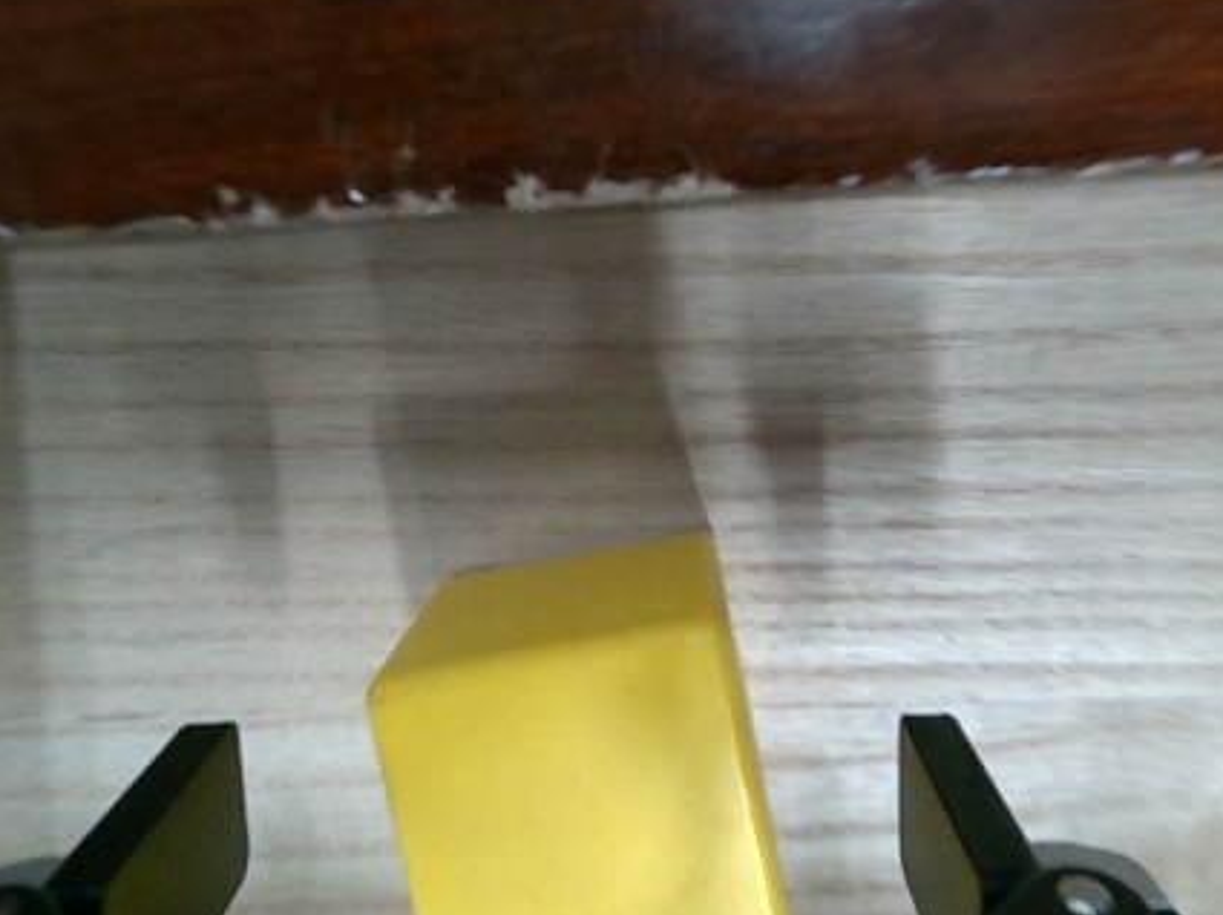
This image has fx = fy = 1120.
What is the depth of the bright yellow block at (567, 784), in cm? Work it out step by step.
Physical size ≈ 4.8 cm
Edge pixels: (395, 818), (754, 748)
Size in the image = √((754 - 395)² + (818 - 748)²) = 366 px
Depth = focal length × physical size / size in the image = 1120 × 4.8 / 366 = 14.7 cm
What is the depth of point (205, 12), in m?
0.102
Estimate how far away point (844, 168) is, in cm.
10.0
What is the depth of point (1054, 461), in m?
0.188
